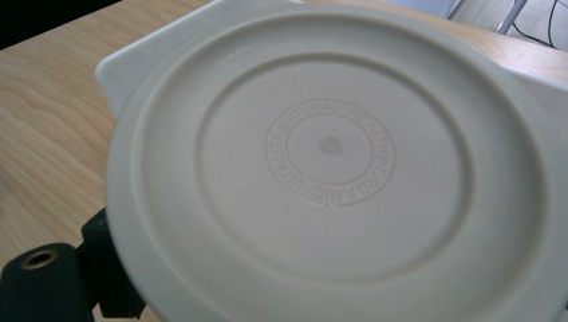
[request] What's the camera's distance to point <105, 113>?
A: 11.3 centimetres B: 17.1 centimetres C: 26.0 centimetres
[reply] C
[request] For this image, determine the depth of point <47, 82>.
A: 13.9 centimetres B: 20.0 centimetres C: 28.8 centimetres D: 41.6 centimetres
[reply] C
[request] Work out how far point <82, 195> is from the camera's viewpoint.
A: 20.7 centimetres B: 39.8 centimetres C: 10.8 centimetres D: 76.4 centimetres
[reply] A
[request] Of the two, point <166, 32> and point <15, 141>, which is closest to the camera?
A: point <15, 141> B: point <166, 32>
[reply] B
